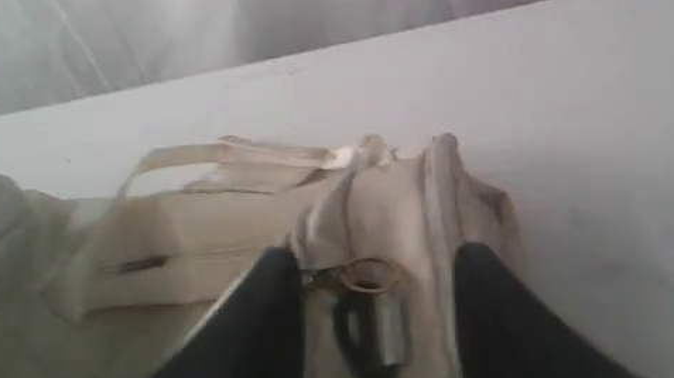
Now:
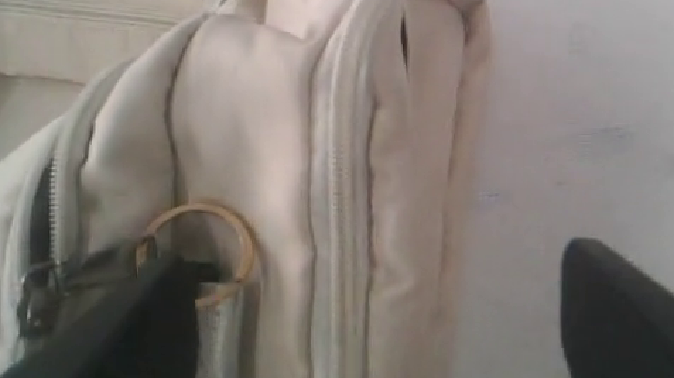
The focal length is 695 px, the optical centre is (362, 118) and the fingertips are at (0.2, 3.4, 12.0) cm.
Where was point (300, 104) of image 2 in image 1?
[417, 185]
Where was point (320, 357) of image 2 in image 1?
[447, 307]
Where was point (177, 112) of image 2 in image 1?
[349, 212]
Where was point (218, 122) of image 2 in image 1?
[372, 211]
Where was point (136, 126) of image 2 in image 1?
[330, 218]
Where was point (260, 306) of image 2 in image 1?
[409, 300]
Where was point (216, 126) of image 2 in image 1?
[372, 214]
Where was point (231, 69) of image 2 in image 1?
[376, 184]
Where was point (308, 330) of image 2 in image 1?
[438, 299]
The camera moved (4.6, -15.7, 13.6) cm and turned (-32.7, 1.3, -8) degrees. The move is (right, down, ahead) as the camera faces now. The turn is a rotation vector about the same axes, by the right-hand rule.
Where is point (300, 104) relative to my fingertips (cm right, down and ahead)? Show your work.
Same point in image 1: (417, 185)
Lens distortion: small
Without the rotation = (417, 185) rotated by (32.7, -1.3, 8) degrees = (426, -230)
Shift in y = -230 - 104 = -334 px
Pixels from centre = -230 - 118 = -348 px
Depth = (focal length · move down - pixels from centre · move ahead) / shift = (695 · (-15.7) - (-348) · 13.6) / (-334) = (-10911.5 - (-4732.8)) / (-334) = -6178.7 / (-334) = 18.5 cm
Right of the camera = (x - centre x) · depth / focal length = (300 - 362) · 18.5 / 695 = -1.7 cm
Down from the camera = (y - centre y) · depth / focal length = (104 - 118) · 18.5 / 695 = -0.4 cm
From the fingertips = (right, down, depth) - fingertips = (-1.7, -0.4, 18.5) - (0.2, 3.4, 12.0) = (-1.9, -3.8, 6.5) cm
Is that point where the fingertips would close? no
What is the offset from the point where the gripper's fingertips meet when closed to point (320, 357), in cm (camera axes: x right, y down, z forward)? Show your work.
Same point in image 1: (447, 307)
Lens distortion: small
Without the rotation = (447, 307) rotated by (32.7, -1.3, 8) degrees = (432, -90)
Shift in y = -90 - 357 = -447 px
Pixels from centre = -90 - 118 = -208 px
Depth = (focal length · move down - pixels from centre · move ahead) / shift = (695 · (-15.7) - (-208) · 13.6) / (-447) = (-10911.5 - (-2828.8)) / (-447) = -8082.7 / (-447) = 18.1 cm
Right of the camera = (x - centre x) · depth / focal length = (320 - 362) · 18.1 / 695 = -1.1 cm
Down from the camera = (y - centre y) · depth / focal length = (357 - 118) · 18.1 / 695 = 6.2 cm
From the fingertips = (right, down, depth) - fingertips = (-1.1, 6.2, 18.1) - (0.2, 3.4, 12.0) = (-1.3, 2.8, 6.1) cm
Is that point where the fingertips would close? no
